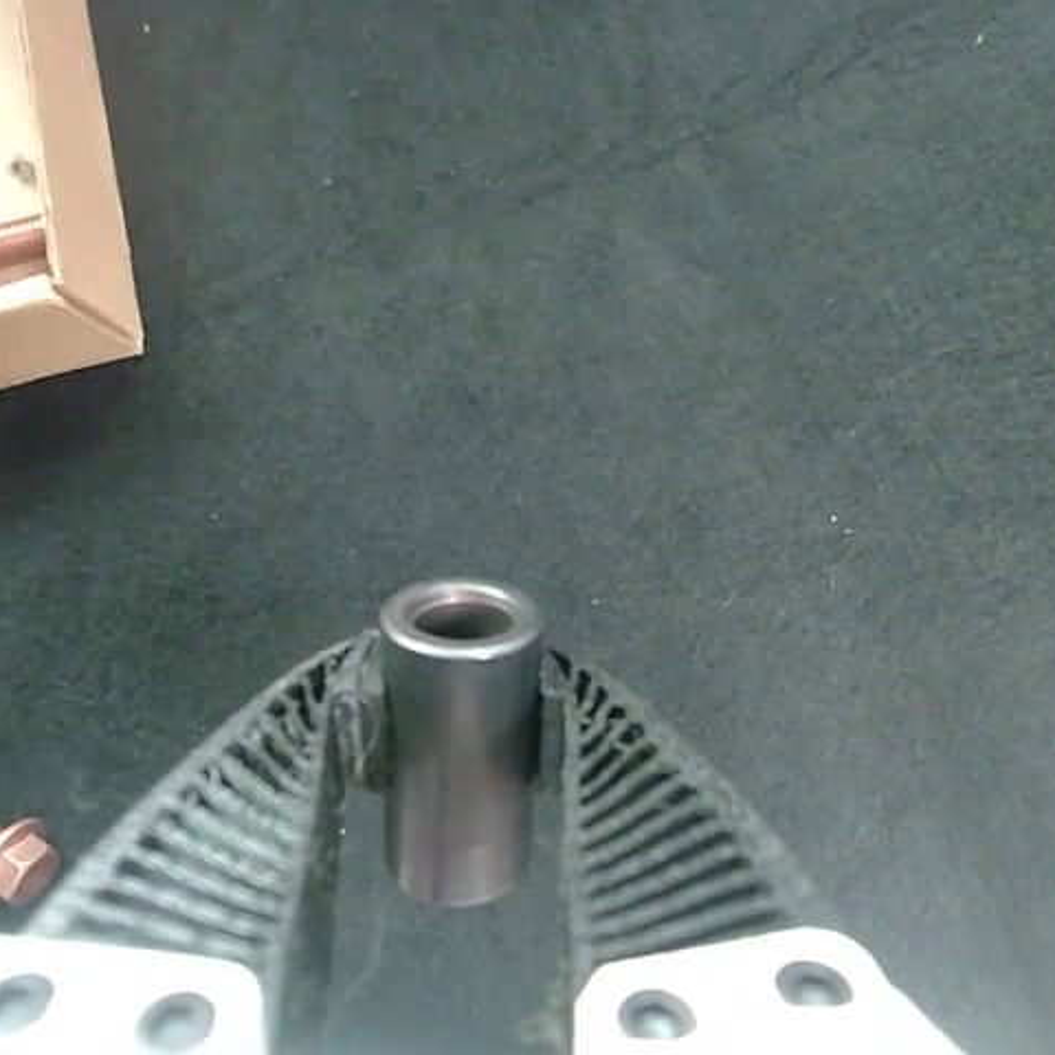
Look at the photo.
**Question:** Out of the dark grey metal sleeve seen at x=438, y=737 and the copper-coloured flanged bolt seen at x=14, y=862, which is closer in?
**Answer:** dark grey metal sleeve

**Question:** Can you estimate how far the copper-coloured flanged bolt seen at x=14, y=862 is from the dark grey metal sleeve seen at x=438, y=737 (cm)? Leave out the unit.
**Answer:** 16.0

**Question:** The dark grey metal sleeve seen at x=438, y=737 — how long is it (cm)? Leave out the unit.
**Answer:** 4.1

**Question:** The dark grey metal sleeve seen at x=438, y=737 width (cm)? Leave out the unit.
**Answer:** 1.8

